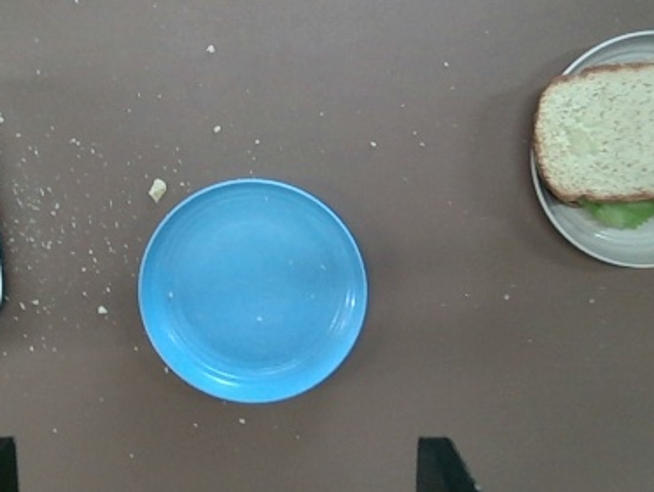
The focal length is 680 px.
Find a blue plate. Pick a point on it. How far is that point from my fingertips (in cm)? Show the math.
Where the fingertips would meet: at (220, 451), depth ≈ 16.4 cm
Blue plate: at (250, 270), depth ≈ 59.9 cm
Forward = object depth − fingertip depth = 59.9 − 16.4 = 43.5 cm
Right of the fingertips ≈ 0.0 cm
Down from the fingertips ≈ 0.4 cm
Total distance = √(forward² + right² + down²) = √(43.5² + 0.0² + 0.4²) = 43.5 cm
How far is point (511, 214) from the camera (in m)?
0.60
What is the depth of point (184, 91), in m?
0.59
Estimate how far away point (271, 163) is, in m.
0.60
